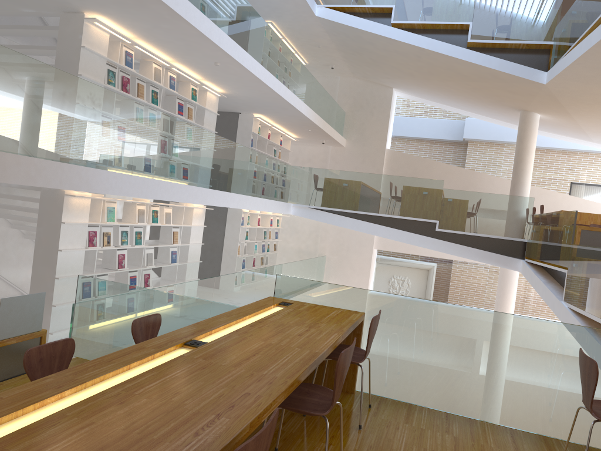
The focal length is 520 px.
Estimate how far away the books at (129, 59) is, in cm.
691.5
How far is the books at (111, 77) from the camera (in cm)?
662.9
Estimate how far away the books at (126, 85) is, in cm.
692.1
